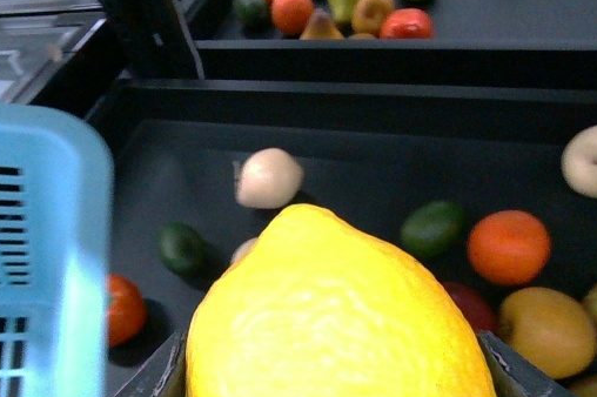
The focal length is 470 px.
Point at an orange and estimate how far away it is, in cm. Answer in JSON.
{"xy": [510, 242], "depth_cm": 49.1}
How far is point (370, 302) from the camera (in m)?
0.078
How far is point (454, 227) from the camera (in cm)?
54.8
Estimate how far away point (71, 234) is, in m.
0.221
